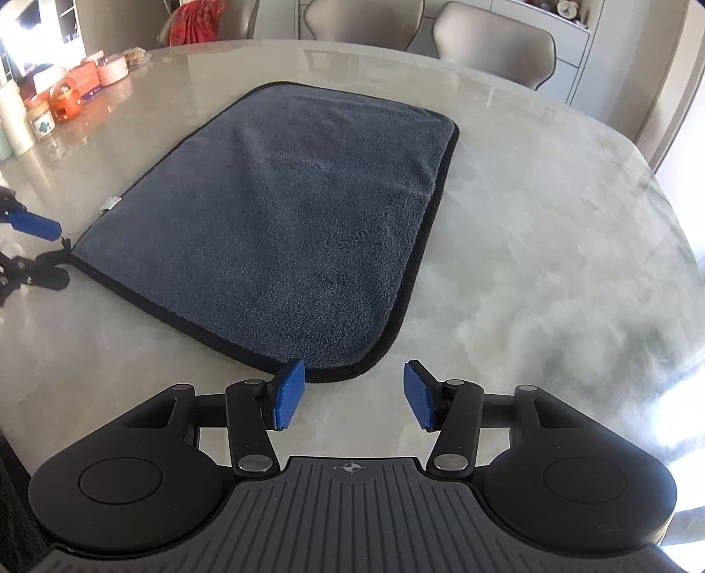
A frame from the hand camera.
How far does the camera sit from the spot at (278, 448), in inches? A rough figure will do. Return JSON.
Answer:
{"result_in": 7}
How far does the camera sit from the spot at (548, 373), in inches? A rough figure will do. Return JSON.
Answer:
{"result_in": 8}
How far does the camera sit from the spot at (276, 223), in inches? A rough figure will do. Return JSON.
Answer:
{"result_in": 10}
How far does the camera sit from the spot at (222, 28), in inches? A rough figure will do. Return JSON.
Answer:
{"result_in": 34}
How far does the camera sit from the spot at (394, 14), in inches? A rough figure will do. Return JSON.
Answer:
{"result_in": 33}
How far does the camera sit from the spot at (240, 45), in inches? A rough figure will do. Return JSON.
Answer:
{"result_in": 23}
